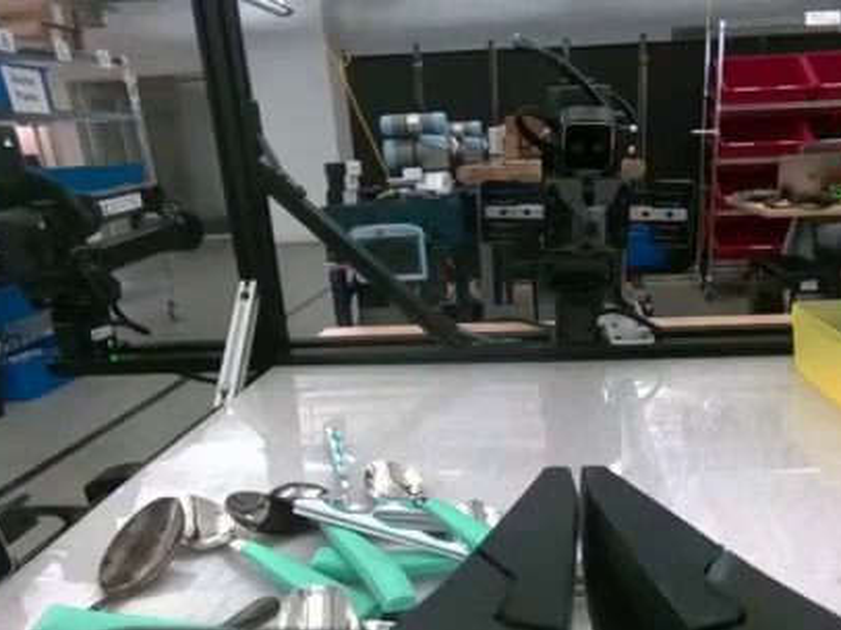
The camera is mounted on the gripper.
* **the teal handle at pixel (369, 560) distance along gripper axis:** 0.212 meters
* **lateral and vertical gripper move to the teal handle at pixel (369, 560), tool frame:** 0.087 meters to the left, 0.167 meters down
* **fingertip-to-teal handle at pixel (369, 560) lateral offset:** 0.087 meters to the left
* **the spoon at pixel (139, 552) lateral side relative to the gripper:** left
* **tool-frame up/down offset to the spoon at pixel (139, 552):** 0.179 meters down
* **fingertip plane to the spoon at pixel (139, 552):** 0.235 meters
